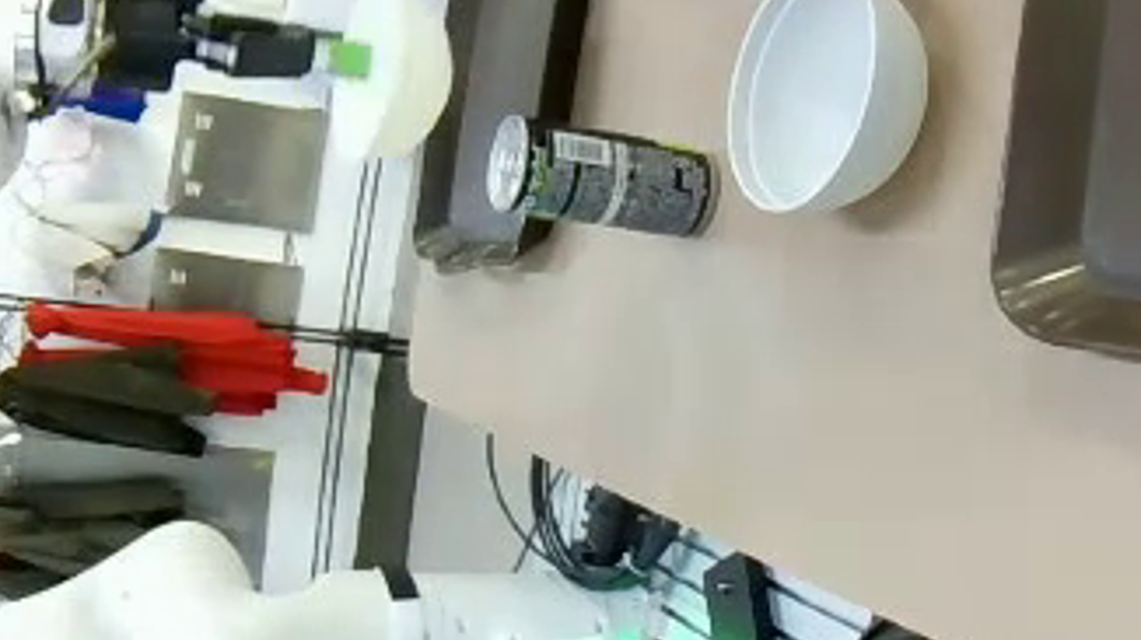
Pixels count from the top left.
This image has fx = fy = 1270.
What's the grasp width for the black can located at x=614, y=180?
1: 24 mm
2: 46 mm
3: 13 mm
2
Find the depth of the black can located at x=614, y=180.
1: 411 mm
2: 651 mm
2
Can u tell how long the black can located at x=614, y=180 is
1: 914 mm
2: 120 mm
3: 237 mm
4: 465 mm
2
